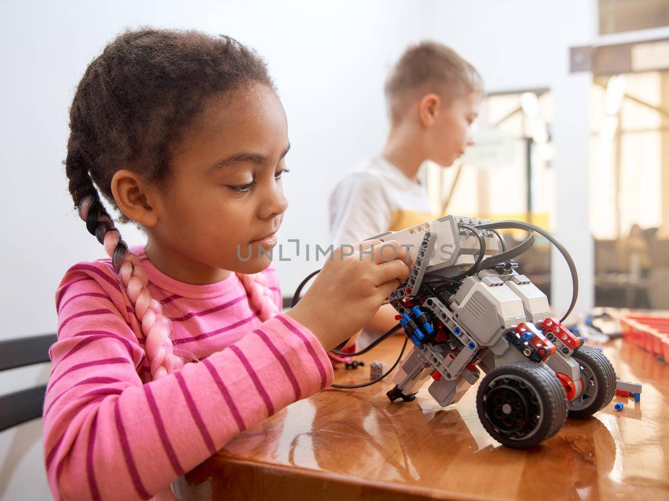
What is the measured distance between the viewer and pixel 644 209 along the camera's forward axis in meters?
3.01

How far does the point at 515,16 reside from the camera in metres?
3.07

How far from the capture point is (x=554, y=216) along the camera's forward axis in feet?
9.89

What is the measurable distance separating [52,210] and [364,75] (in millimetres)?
1654

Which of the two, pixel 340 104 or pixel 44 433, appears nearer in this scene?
pixel 44 433

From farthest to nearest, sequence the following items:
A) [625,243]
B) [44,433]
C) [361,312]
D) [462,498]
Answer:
[625,243] → [361,312] → [44,433] → [462,498]

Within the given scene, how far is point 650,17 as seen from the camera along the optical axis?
2.90 metres

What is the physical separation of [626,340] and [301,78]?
3.79 ft

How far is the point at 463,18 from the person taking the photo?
3175 millimetres

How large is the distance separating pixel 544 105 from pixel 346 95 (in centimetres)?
161

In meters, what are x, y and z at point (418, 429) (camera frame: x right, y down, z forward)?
(0.09, 0.19, 0.52)

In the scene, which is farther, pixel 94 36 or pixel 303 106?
pixel 303 106

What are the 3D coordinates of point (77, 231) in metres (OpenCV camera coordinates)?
(-0.47, -0.03, 0.92)

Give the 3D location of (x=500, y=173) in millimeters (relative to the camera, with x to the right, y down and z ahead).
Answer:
(1037, -480, 3108)

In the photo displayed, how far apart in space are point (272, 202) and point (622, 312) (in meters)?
1.17

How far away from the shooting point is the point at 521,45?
10.1 ft

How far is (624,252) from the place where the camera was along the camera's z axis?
3.02 metres

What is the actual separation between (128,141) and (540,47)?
3.05m

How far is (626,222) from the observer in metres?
3.01

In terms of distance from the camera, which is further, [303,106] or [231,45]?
[303,106]

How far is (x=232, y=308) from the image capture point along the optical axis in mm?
763

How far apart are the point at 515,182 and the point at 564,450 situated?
2.83 m

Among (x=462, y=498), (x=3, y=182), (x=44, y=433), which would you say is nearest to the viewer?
(x=462, y=498)
